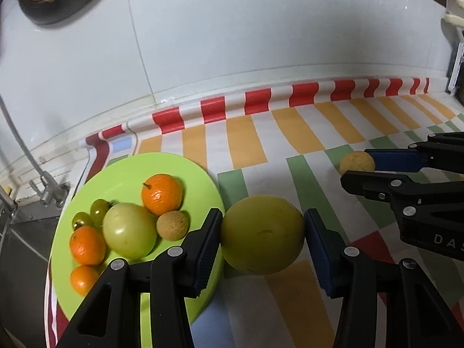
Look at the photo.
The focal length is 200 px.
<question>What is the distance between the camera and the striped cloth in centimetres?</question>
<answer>~26.6cm</answer>
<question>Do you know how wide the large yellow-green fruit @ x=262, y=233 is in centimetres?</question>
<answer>~4.6cm</answer>
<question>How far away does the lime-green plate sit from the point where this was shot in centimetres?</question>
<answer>~21.7cm</answer>
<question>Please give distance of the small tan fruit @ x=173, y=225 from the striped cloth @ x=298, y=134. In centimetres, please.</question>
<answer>~18.9cm</answer>
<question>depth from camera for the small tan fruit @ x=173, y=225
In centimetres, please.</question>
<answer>~14.9cm</answer>
